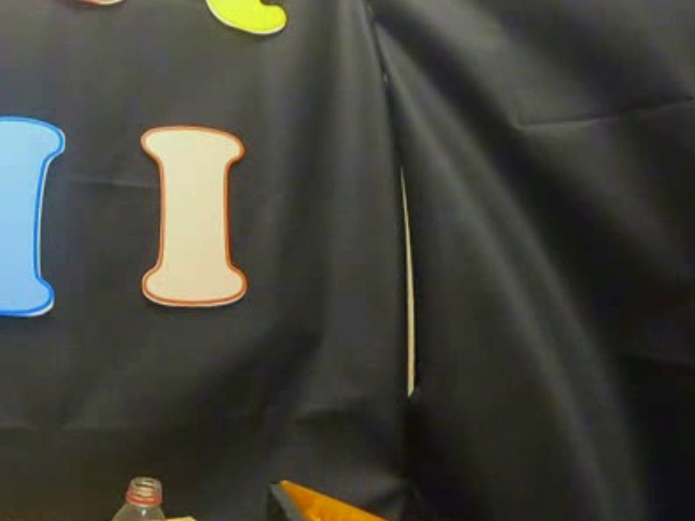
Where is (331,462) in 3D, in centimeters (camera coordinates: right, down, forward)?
(-0.5, 36.9, 88.2)

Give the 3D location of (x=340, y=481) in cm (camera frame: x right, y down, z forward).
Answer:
(1.4, 40.9, 88.3)

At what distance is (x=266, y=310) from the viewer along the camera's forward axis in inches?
33.29

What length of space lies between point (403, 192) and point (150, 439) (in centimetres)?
61.8

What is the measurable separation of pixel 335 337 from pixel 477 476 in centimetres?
35.2

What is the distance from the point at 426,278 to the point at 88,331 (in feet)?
1.804

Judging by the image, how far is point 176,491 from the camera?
0.738 m

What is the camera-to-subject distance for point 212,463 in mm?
777

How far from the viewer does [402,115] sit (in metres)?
0.990

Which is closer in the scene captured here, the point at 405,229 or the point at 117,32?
the point at 117,32

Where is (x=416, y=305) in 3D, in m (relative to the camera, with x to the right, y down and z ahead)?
(0.120, 0.084, 0.960)

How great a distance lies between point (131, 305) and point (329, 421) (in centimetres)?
39.4

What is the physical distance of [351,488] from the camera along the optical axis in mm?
889

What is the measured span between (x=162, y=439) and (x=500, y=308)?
0.547 m

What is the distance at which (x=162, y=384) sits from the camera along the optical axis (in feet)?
2.389

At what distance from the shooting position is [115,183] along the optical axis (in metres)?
0.696

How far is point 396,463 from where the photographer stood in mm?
929

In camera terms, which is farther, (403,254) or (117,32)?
(403,254)

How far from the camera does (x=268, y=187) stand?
0.862 m

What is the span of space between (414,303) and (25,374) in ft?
2.062
